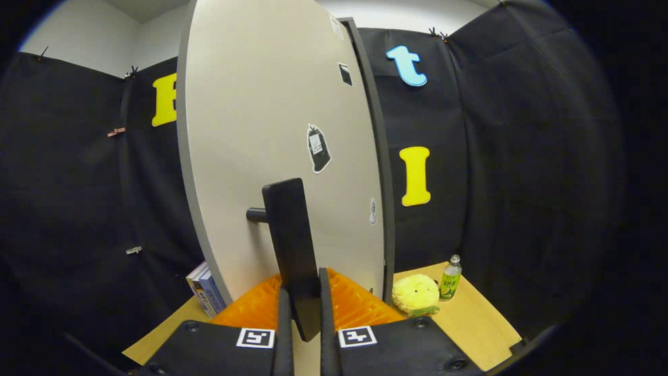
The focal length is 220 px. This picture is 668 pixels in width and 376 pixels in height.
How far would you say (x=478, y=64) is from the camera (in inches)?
29.77

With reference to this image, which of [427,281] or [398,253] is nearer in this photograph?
[427,281]

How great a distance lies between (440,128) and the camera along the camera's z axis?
952mm

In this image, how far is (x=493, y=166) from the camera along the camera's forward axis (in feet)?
2.788

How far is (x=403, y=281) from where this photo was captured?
0.694m

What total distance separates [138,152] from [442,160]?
1458mm

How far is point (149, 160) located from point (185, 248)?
49.9cm

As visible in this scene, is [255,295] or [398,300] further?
[398,300]

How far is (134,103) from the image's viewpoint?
27.92 inches

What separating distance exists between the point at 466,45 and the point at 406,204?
40.06 inches

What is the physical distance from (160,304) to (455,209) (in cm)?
162.0

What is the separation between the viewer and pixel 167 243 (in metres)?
0.801

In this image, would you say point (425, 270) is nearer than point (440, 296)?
No

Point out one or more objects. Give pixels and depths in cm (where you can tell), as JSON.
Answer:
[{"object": "green bottle", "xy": [450, 278], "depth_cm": 58.9}, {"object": "yellow plush toy", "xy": [415, 294], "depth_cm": 61.7}, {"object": "light wooden table", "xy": [479, 324]}, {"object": "flat black door handle", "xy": [292, 243]}]

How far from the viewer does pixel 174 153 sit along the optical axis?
2.561ft

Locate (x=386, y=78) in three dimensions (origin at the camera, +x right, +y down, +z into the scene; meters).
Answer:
(0.257, -0.570, 0.895)

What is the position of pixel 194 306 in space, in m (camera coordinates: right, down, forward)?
(-0.526, 0.555, 0.633)

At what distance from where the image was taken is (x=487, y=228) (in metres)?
0.892
